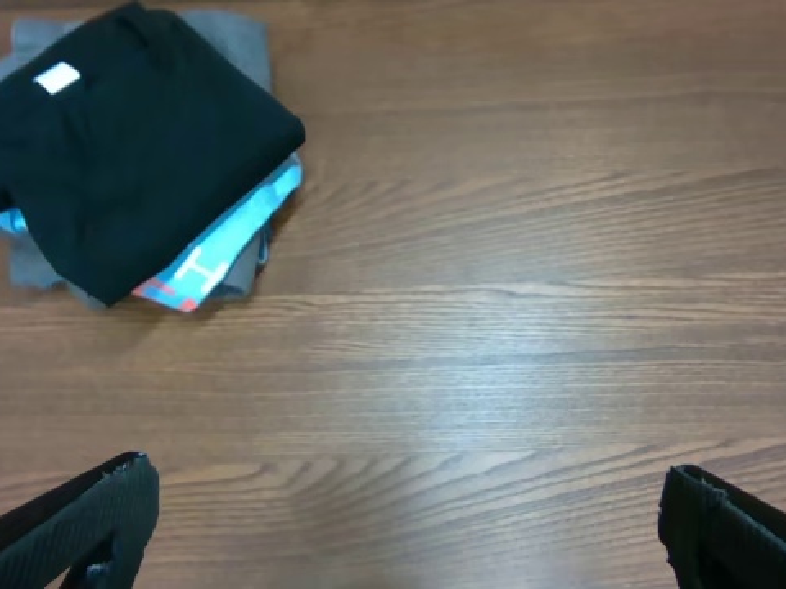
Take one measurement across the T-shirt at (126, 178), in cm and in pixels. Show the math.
Actual size ≈ 19.7 cm
Endpoints: (26, 65), (186, 246)
Apparent size = sqrt((186 - 26)^2 + (246 - 65)^2) = 242 px
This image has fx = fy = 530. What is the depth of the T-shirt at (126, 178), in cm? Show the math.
Depth = focal length * actual size / apparent size = 530 * 19.7 / 242 = 43.1 cm
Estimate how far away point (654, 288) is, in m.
0.538
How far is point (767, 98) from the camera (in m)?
0.602
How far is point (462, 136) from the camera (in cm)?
58.7
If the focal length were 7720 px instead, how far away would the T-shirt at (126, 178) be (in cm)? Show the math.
Depth = focal length * actual size / apparent size = 7720 * 19.7 / 242 = 628.4 cm
